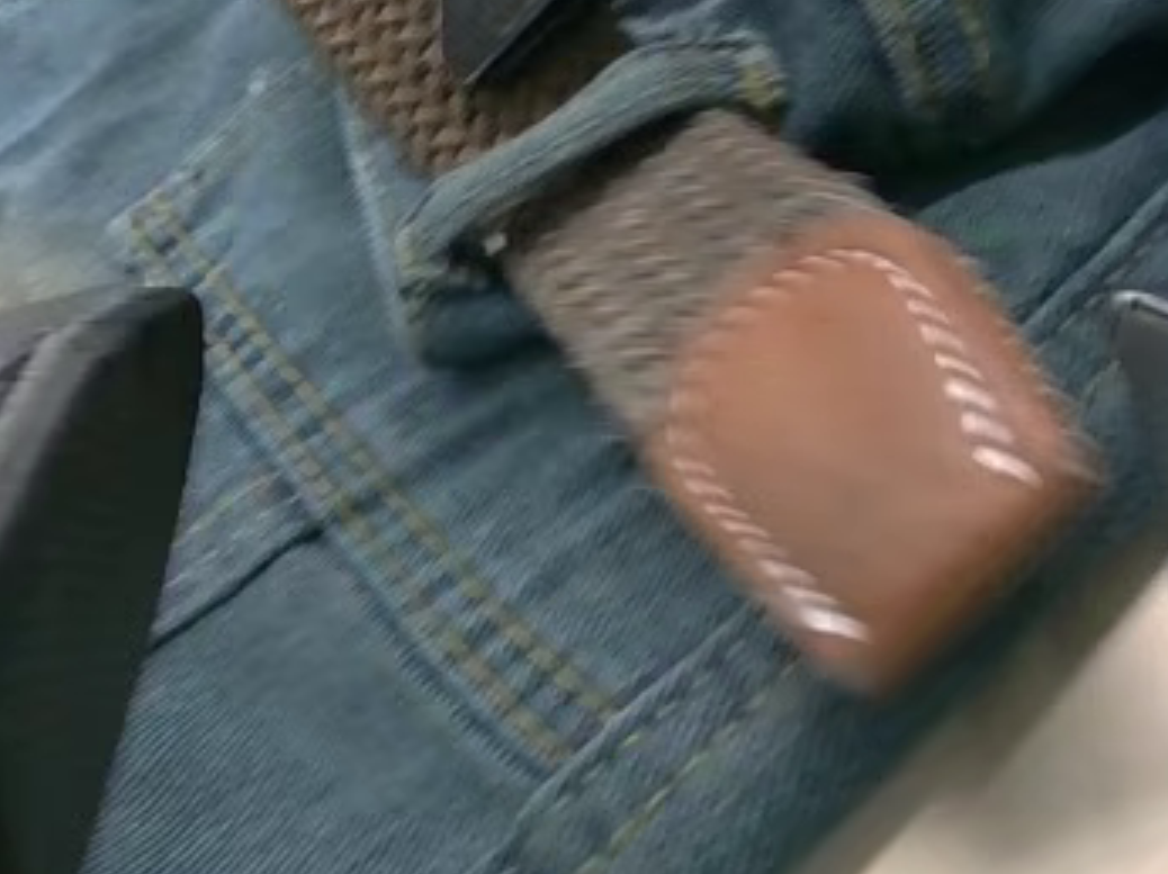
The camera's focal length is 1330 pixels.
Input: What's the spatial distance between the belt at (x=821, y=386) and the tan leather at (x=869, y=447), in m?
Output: 0.008
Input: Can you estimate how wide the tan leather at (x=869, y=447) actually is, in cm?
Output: 3.4
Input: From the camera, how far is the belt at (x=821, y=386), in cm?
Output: 12.3
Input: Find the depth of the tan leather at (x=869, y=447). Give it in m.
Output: 0.118
